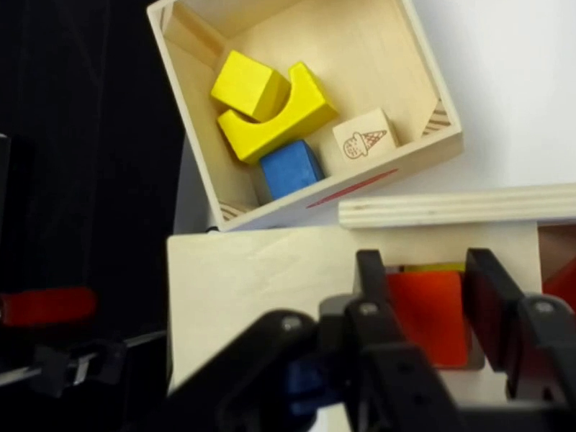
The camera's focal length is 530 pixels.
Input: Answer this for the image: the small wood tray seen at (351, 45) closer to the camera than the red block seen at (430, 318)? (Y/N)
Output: N
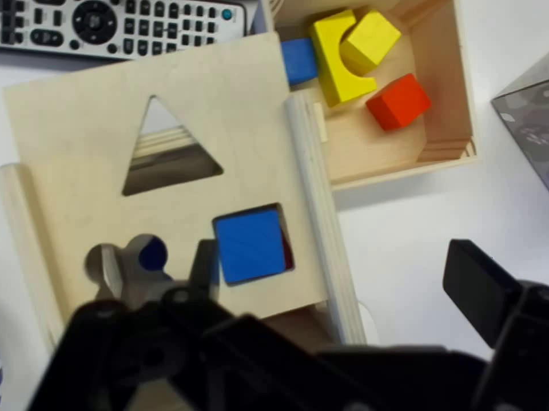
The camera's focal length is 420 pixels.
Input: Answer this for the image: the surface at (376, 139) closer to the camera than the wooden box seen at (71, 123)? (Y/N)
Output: N
